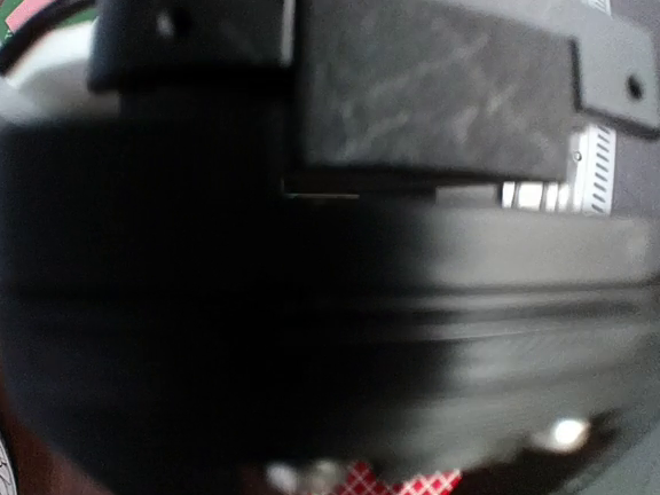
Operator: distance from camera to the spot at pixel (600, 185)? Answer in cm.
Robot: The depth is 31.3 centimetres.
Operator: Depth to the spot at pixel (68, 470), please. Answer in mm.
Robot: 262 millimetres, roughly.
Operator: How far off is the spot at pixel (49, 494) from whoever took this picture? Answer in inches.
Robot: It's about 10.1 inches away.
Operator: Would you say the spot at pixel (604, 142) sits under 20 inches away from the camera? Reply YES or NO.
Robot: YES.
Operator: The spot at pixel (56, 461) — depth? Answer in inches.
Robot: Roughly 10.3 inches.
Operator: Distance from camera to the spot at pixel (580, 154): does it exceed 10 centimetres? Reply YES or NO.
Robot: YES.
